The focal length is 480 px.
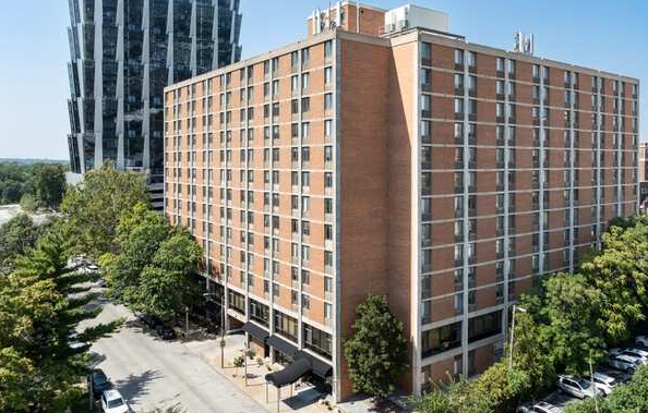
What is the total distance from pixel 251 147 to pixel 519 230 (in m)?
27.8

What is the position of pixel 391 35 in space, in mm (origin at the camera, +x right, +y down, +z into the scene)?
(5992, -15301, 42800)

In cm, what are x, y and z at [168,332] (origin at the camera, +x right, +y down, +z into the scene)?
(-1730, 1407, 5399)

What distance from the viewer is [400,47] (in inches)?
1559

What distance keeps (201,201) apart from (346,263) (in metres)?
28.6

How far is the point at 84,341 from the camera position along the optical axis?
3653 cm

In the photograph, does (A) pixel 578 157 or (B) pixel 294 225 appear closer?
(B) pixel 294 225

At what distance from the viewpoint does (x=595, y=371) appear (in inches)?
1698

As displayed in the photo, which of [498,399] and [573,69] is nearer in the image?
[498,399]

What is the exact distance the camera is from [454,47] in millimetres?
40418

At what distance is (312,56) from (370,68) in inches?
196

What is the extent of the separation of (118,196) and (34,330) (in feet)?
150

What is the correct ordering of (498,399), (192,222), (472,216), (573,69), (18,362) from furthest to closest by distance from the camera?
(192,222)
(573,69)
(472,216)
(498,399)
(18,362)

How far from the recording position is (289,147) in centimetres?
4348

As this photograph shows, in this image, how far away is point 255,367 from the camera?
46343 millimetres

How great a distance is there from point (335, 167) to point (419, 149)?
271 inches

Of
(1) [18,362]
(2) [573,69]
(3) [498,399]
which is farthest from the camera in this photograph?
(2) [573,69]

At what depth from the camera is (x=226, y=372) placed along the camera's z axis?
45330mm

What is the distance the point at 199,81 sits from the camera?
197 feet

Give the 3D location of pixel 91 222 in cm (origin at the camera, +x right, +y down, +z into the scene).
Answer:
(-3468, 242, 7209)

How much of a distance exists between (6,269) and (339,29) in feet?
160

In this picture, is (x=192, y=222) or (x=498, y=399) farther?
(x=192, y=222)

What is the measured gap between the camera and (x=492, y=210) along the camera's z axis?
44.0 meters
